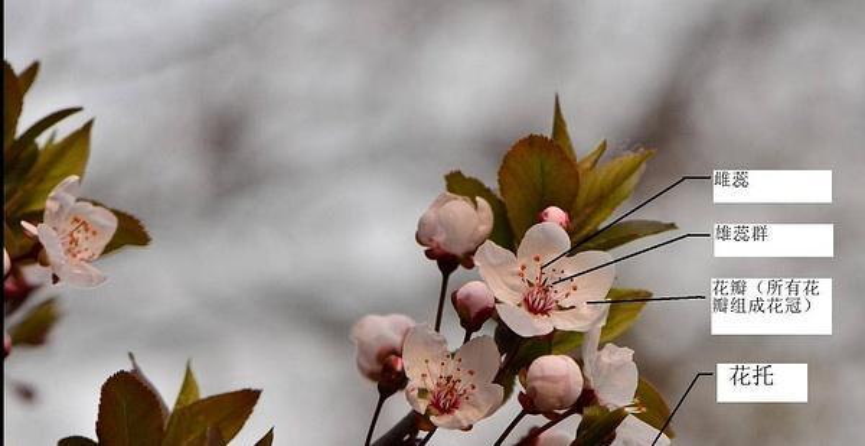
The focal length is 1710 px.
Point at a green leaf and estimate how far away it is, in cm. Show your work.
Location: (537, 181)
Endpoints: (513, 234), (552, 142)
Apparent span = √((552 - 513)² + (234 - 142)²) = 100 px
Real span ≈ 1.8 cm
Distance = focal length · real span / apparent span = 1710 · 1.8 / 100 = 30.8 cm
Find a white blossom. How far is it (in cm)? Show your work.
Location: (542, 285)
Endpoints: (476, 263), (603, 298)
Apparent span = √((603 - 476)² + (298 - 263)²) = 132 px
Real span ≈ 2.3 cm
Distance = focal length · real span / apparent span = 1710 · 2.3 / 132 = 29.8 cm
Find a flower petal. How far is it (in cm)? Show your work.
Location: (472, 407)
Endpoints: (438, 426), (503, 388)
Apparent span = √((503 - 438)² + (426 - 388)²) = 75 px
Real span ≈ 1.3 cm
Distance = focal length · real span / apparent span = 1710 · 1.3 / 75 = 29.6 cm
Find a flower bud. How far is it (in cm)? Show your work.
Location: (454, 227)
Endpoints: (420, 243), (490, 208)
Apparent span = √((490 - 420)² + (243 - 208)²) = 78 px
Real span ≈ 1.4 cm
Distance = focal length · real span / apparent span = 1710 · 1.4 / 78 = 30.7 cm
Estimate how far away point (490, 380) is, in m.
0.29
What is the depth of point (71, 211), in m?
0.32
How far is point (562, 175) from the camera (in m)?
0.32
